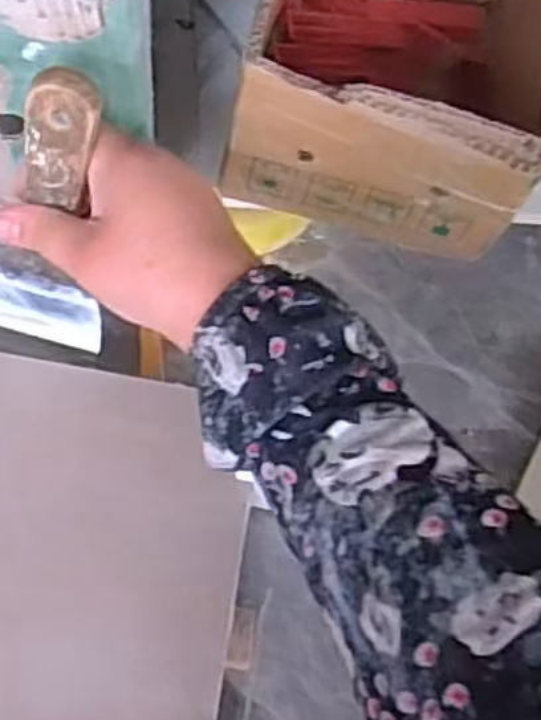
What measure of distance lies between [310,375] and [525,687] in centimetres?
12.2

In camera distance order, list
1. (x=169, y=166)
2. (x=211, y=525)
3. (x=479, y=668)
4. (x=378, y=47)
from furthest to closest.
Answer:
(x=378, y=47)
(x=211, y=525)
(x=169, y=166)
(x=479, y=668)

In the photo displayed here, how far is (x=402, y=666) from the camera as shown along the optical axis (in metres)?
0.324

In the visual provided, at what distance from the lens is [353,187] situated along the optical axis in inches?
18.58

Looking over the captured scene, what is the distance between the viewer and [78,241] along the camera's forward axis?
1.304 ft

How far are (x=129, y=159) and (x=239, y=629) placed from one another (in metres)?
0.231

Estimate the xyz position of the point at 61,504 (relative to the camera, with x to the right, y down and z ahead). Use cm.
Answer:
(-10.3, 7.1, 45.4)

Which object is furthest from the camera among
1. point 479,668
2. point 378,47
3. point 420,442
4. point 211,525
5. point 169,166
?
point 378,47

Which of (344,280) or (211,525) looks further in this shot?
(344,280)

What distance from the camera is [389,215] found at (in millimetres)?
486

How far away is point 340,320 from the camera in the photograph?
37.3cm

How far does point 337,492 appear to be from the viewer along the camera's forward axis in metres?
0.340

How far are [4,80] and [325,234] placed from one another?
0.257m

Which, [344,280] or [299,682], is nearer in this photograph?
[299,682]

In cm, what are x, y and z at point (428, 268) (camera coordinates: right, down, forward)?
(9.8, -5.8, 58.3)

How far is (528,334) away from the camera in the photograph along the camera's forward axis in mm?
582

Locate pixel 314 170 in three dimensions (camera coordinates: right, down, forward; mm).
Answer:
(22, -97, 464)

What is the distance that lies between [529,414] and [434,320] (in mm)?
77

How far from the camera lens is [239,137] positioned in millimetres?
445

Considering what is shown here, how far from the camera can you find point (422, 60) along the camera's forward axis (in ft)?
1.762

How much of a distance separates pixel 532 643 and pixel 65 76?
0.874 feet

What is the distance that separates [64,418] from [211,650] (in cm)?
13.5

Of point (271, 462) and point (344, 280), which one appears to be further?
point (344, 280)
